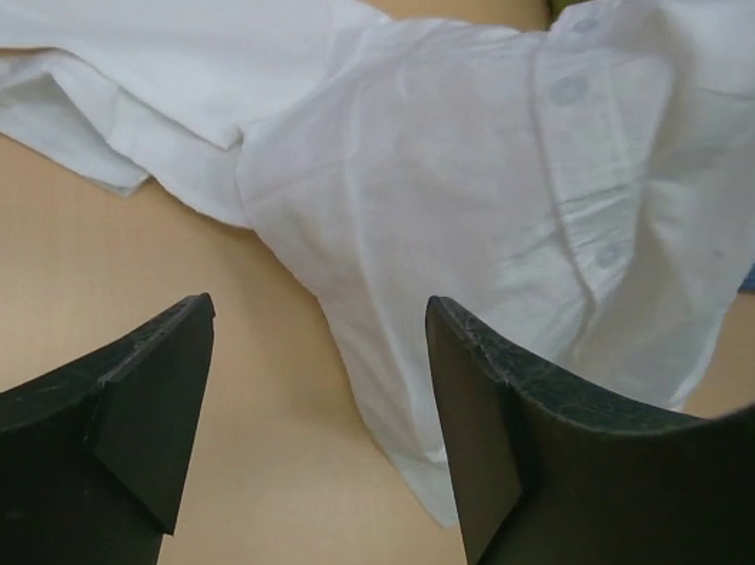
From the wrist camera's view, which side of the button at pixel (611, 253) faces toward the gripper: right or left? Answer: left
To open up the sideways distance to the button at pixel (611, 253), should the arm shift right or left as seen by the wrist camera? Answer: left
